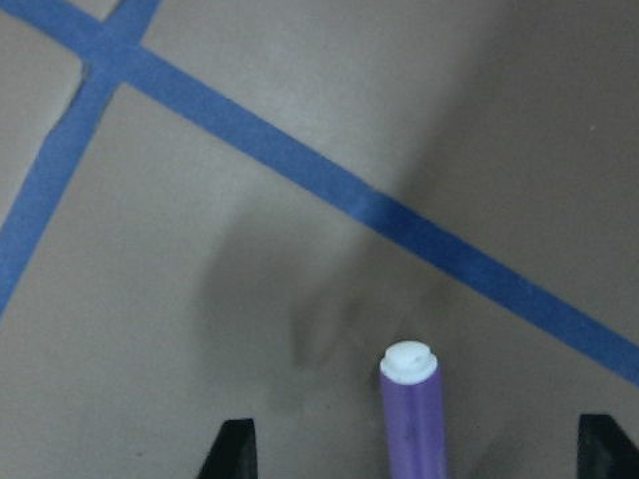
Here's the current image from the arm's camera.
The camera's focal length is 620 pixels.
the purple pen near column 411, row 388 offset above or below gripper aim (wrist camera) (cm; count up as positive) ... 1.3
